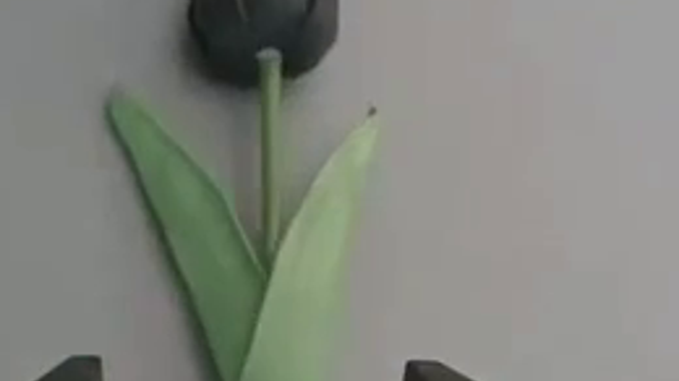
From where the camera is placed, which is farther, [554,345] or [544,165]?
[544,165]

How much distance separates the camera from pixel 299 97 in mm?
214

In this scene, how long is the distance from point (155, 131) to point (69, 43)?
0.113ft

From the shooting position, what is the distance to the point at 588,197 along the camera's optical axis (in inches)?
8.89

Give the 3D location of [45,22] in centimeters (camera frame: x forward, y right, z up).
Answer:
(20.4, -7.3, 4.2)

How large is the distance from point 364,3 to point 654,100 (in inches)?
3.27

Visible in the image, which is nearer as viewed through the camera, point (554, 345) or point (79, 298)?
point (79, 298)

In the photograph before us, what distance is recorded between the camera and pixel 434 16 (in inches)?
9.53

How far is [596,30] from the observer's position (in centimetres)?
25.7

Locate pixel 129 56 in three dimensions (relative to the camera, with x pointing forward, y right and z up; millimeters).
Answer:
(206, -52, 33)

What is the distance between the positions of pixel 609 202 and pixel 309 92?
0.08m

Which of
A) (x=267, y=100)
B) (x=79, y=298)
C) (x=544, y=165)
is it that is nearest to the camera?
(x=79, y=298)

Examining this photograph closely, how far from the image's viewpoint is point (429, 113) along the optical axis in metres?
0.22

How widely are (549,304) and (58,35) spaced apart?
0.440 feet

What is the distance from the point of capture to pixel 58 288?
0.17 metres

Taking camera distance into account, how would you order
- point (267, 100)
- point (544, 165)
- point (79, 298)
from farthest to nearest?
point (544, 165) → point (267, 100) → point (79, 298)

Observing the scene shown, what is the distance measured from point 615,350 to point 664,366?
0.01 meters

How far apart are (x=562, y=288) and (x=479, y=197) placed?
2.9 centimetres

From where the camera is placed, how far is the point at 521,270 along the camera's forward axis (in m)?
0.21

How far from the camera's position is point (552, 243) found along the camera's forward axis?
216 mm

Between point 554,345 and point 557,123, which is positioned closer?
point 554,345

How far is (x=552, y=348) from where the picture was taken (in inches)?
7.91

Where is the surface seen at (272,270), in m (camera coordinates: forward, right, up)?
(0.180, -0.015, -0.017)
